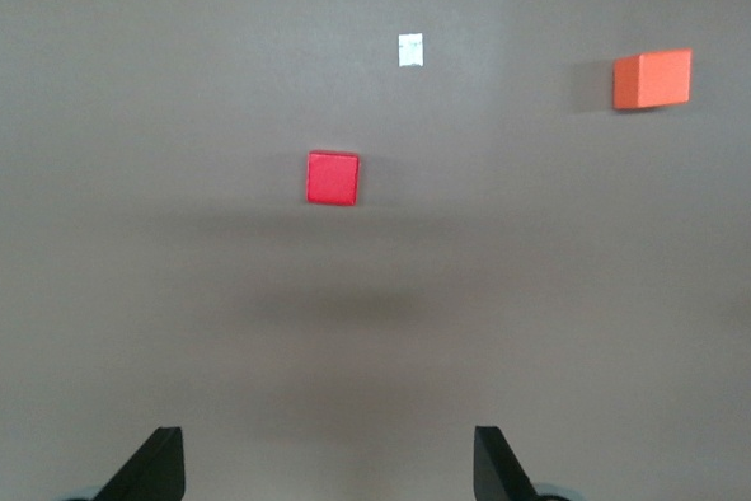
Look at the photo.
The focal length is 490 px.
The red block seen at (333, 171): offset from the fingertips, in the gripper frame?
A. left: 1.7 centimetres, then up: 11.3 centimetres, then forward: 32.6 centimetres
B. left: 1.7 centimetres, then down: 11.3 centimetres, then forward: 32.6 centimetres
A
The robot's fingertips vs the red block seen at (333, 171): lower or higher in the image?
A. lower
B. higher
A
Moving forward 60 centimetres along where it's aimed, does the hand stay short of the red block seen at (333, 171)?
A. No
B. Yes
A
